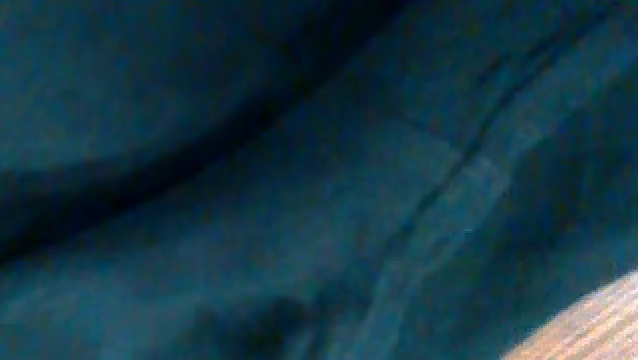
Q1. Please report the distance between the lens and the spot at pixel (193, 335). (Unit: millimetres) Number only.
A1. 118

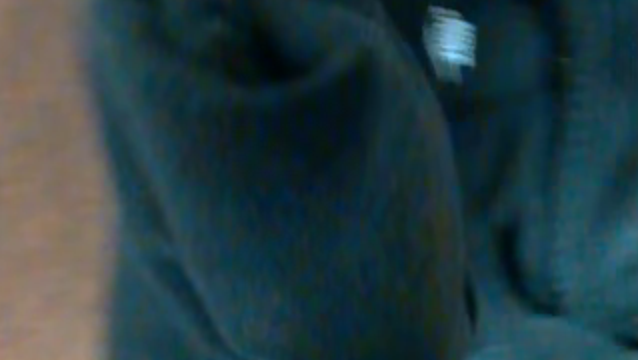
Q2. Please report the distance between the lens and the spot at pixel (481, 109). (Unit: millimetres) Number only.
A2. 165

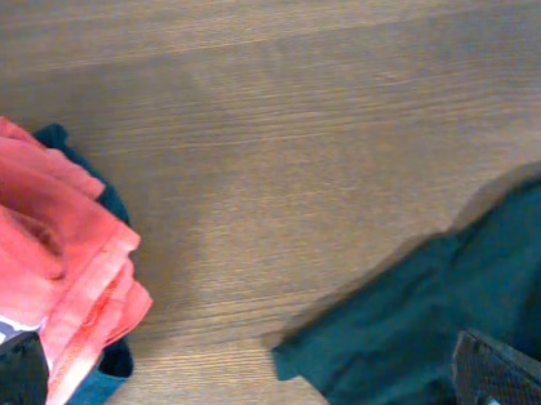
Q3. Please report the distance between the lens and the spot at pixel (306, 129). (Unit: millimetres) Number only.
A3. 377

